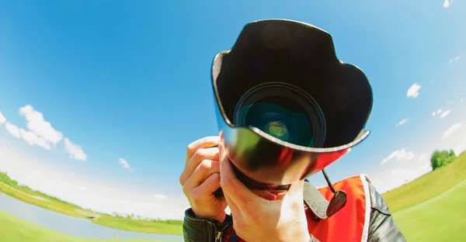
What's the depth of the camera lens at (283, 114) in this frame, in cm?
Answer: Looks like 21.9 cm.
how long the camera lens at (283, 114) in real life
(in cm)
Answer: Around 7.4 cm, longest side.
